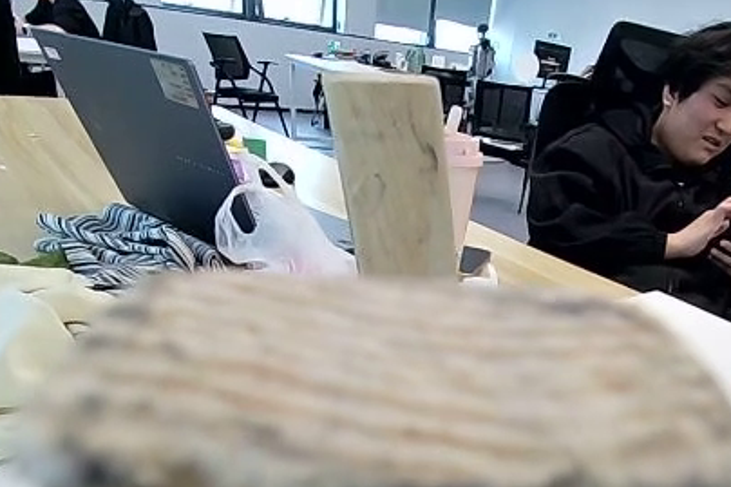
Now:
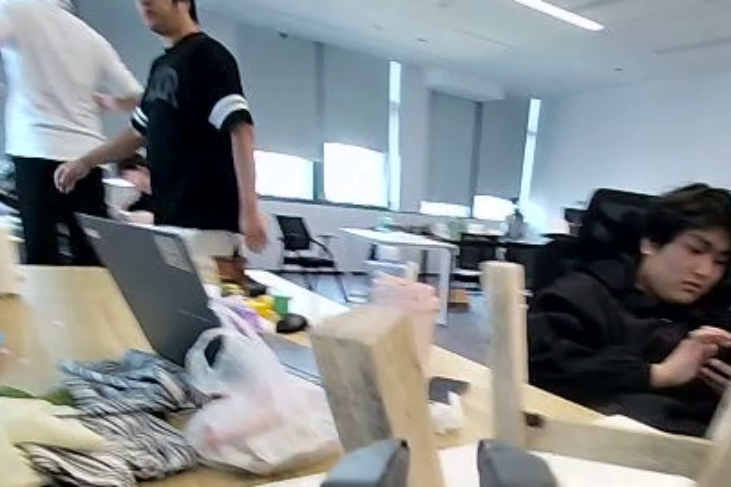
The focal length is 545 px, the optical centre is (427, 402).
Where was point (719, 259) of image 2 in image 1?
out of view
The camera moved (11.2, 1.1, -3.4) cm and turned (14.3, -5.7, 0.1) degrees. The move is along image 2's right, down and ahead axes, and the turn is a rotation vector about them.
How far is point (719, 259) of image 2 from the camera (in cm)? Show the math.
Match in image 1: out of view, so can't triangulate
Depth by eye ≈ 118.1 cm
